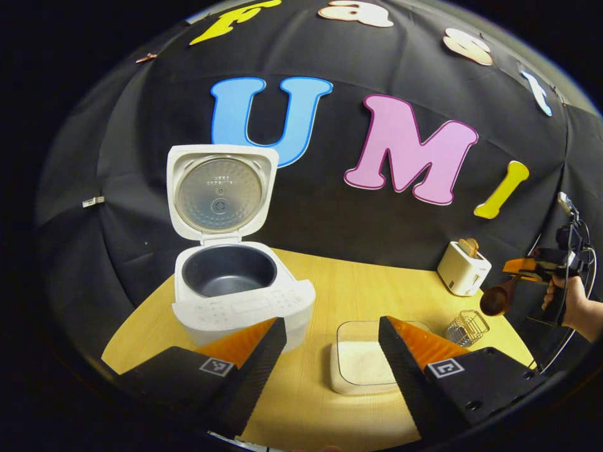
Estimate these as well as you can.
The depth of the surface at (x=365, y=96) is 15.0 inches.
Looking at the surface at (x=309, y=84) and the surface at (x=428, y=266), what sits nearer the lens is the surface at (x=309, y=84).
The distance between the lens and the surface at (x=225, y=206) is 17.5 inches.
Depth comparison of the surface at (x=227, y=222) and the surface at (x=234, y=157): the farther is the surface at (x=227, y=222).
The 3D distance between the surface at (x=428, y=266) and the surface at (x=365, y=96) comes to 28.8 inches.
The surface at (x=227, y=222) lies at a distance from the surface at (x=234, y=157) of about 7.1 inches.
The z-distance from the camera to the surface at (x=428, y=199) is 20.2 inches.
